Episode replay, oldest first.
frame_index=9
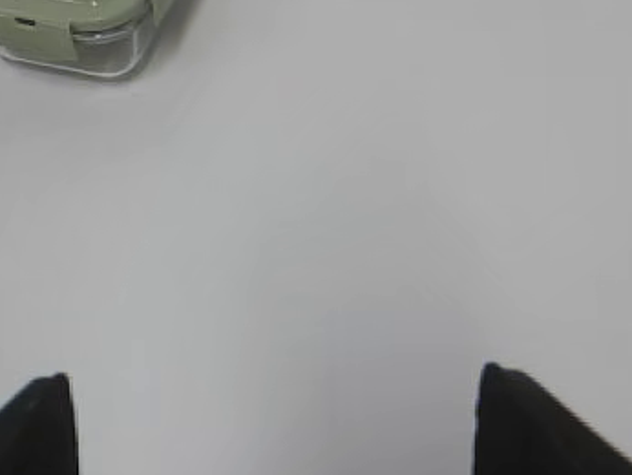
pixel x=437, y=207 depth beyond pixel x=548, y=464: 13 inches
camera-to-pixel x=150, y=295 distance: 16 inches
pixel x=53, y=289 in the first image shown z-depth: 16 inches
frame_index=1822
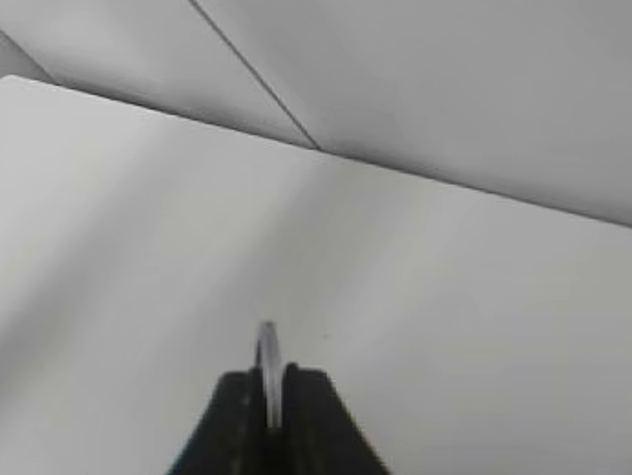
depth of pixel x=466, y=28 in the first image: 20 inches
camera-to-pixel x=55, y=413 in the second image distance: 14 inches
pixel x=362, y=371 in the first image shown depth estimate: 15 inches
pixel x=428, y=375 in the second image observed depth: 10 inches
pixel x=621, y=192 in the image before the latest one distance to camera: 17 inches
